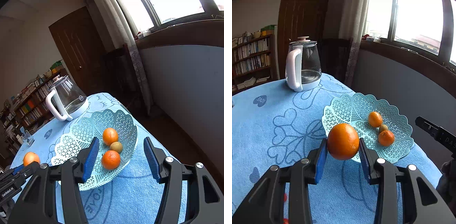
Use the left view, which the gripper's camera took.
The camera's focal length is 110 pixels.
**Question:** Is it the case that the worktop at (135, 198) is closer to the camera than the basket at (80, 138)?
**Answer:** yes

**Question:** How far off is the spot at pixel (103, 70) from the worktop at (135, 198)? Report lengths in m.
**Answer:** Roughly 1.997 meters.

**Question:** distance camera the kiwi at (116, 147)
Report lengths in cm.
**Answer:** About 20.8 centimeters from the camera.

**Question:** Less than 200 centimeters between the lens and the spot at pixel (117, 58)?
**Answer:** yes

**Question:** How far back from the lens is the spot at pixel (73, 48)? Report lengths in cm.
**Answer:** Estimated at 160.8 centimeters.

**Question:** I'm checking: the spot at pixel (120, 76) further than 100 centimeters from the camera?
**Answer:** yes

